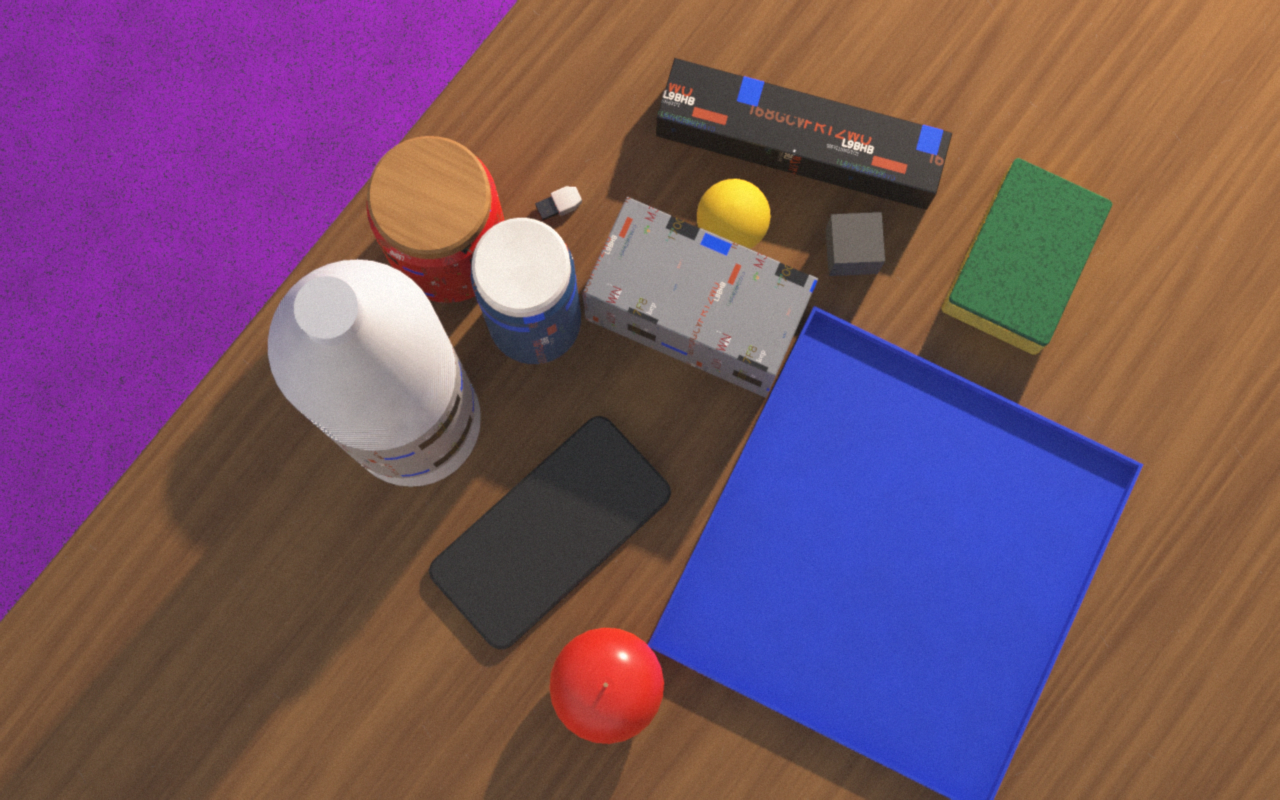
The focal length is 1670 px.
- Distance of the jar @ (527, 290) from the lens?
- About 37.4 inches.
- Could you estimate how far the block @ (855, 244) is from the camera?
- About 42.1 inches.
- distance the block @ (855, 244) and the jar @ (527, 290)
- About 9.4 inches.
- Let me know the depth of the point at (257, 330).
- About 43.0 inches.
- From the point at (667, 272), how far is the box @ (802, 134)?
- About 5.5 inches.
- Tell me the distance from the viewpoint to the box @ (802, 134).
- About 42.4 inches.
